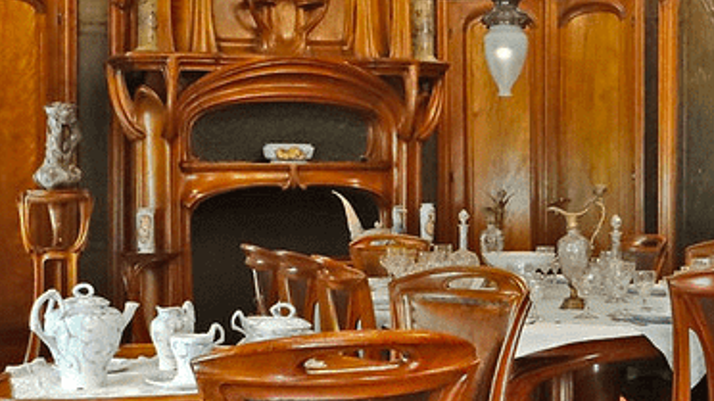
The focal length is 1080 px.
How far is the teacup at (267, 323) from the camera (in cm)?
250.2
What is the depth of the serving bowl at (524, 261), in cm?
399.6
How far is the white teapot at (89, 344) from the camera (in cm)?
220.3
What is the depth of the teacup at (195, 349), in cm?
228.7
